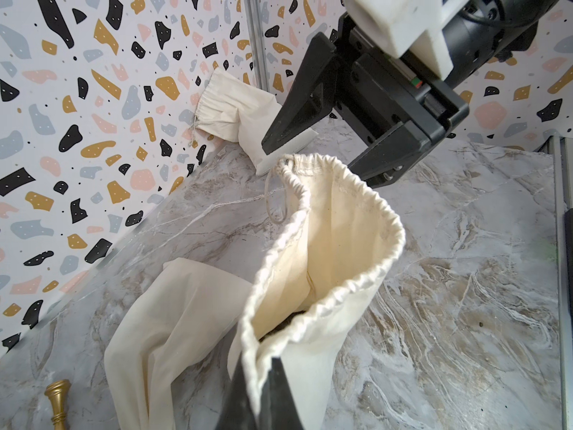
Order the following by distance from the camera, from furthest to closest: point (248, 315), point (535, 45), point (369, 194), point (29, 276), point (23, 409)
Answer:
point (535, 45) → point (29, 276) → point (23, 409) → point (369, 194) → point (248, 315)

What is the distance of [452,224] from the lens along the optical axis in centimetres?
47.5

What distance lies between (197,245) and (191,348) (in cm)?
22.2

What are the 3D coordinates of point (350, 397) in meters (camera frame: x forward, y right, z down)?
(0.314, 0.080, 0.221)

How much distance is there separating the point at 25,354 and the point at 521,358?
29.44 inches

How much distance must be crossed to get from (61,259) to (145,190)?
20.7cm

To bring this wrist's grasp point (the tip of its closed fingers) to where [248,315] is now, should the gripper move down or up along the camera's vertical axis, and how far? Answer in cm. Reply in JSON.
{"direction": "up", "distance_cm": 2.0}

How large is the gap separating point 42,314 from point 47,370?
0.11 meters

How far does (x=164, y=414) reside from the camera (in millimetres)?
256

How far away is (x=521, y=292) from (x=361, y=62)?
1.397ft

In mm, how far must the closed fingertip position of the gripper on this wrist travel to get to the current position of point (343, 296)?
41

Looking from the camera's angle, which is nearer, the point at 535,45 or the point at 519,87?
the point at 535,45

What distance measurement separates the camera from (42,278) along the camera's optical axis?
1.270 ft

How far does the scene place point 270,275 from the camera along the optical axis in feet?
0.33

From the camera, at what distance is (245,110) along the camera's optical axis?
1.992 feet

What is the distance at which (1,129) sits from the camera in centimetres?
30.6

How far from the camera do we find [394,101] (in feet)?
0.51

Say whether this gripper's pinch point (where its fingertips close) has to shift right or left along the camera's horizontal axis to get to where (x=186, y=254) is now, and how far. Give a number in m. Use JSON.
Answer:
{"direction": "left", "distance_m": 0.191}

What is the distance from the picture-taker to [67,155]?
0.38 meters

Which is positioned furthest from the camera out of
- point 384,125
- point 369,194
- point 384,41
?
point 384,125

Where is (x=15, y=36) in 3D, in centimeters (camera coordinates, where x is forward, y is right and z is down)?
(30.1, -37.4, -23.1)

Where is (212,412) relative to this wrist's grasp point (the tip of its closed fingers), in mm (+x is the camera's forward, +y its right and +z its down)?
(210, -88, 193)

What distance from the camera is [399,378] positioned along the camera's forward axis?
327mm

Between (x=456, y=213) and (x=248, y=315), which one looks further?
(x=456, y=213)

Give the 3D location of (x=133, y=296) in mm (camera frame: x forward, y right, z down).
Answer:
(411, -285, 141)

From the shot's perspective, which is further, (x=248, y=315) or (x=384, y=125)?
(x=384, y=125)

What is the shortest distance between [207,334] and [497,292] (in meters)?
0.43
